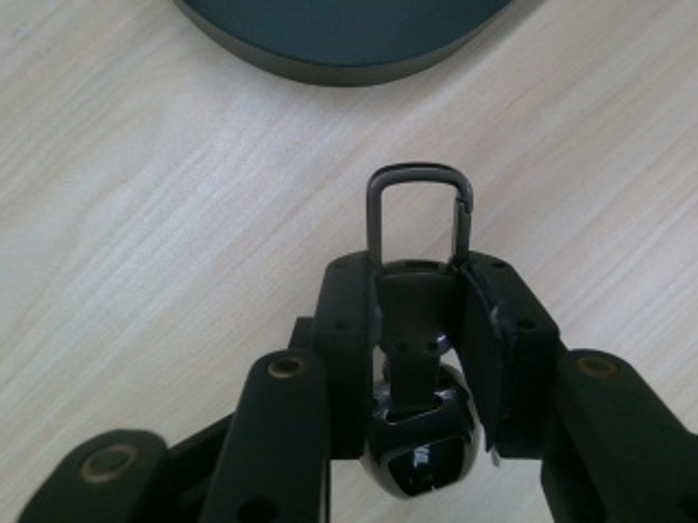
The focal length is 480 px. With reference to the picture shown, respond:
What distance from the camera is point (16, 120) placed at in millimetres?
172

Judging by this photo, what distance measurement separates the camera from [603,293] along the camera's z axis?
193mm

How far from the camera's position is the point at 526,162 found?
0.18 metres

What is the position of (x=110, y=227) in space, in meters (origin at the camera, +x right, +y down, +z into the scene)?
(-0.088, -0.013, 0.179)

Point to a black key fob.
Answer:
(417, 434)

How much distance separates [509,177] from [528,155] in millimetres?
12

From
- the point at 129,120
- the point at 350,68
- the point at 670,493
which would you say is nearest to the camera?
the point at 670,493

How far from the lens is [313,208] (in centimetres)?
18.2

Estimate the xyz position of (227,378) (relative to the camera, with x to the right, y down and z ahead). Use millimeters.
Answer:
(-47, 46, 189)

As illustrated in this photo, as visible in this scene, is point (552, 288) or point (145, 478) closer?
point (145, 478)

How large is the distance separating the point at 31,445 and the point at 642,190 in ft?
0.87

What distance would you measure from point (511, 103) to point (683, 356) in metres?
0.13

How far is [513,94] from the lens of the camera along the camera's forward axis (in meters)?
0.18

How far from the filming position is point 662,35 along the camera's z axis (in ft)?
0.60

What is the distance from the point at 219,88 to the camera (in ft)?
0.57

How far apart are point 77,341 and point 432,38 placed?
0.17 m

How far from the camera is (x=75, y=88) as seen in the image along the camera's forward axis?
0.17m

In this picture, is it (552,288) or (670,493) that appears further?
(552,288)
